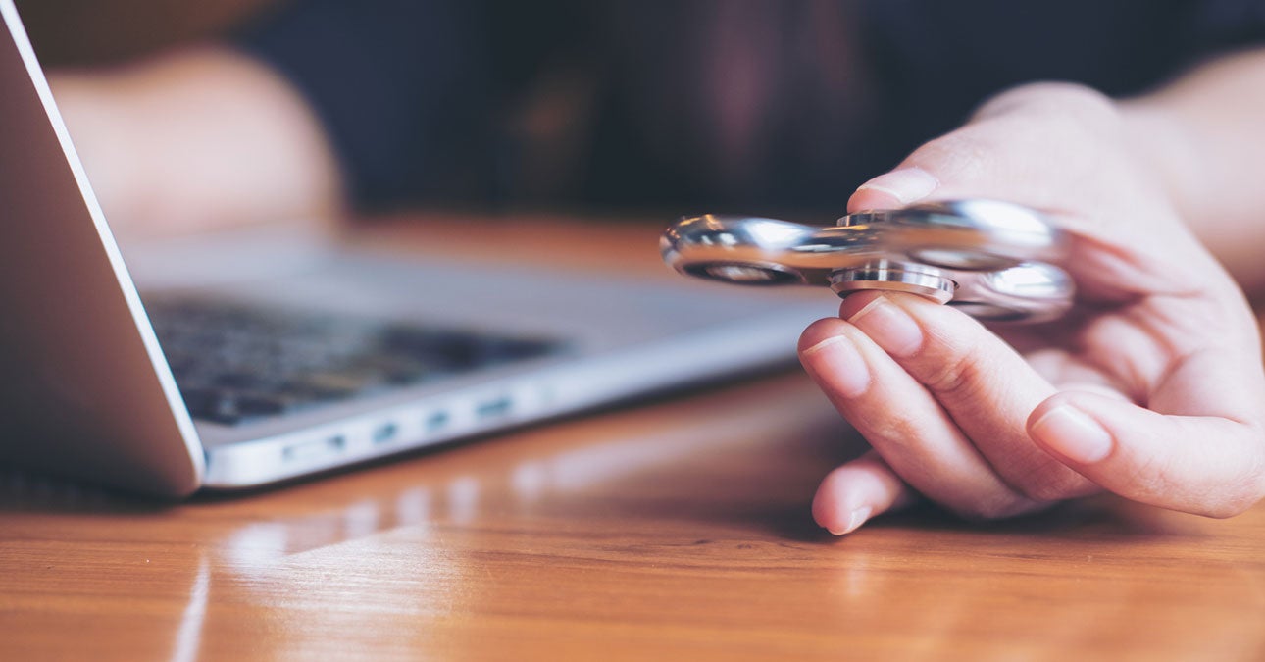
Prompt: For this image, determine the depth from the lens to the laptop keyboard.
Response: Estimated at 50.1 cm.

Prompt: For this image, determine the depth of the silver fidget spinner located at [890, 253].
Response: Estimated at 34.2 cm.

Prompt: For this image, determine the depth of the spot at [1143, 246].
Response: Estimated at 42.5 cm.

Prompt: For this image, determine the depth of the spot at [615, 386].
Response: Estimated at 51.5 cm.

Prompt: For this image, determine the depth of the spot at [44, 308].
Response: Estimated at 39.3 cm.

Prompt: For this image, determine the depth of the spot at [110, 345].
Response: Estimated at 38.3 cm.

